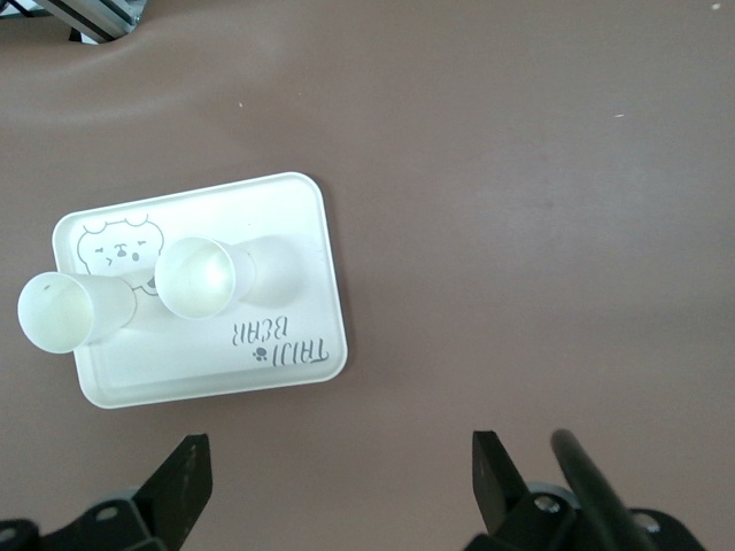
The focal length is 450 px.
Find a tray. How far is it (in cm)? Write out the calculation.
Location: (324, 248)
Edge pixels: (182, 193), (216, 394)
Size in the image = √((216 − 182)² + (394 − 193)²) = 204 px
Actual size ≈ 22.2 cm
Distance from the camera = focal length × actual size / size in the image = 450 × 22.2 / 204 = 49.0 cm
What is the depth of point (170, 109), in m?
0.477
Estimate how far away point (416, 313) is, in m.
0.464
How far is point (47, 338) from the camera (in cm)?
41.7
